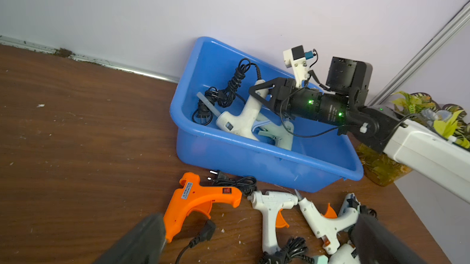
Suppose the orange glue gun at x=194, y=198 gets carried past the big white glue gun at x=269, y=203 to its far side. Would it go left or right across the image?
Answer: right
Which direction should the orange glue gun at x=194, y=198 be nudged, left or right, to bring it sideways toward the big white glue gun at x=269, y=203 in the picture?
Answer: right
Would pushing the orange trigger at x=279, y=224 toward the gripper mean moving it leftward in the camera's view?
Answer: yes
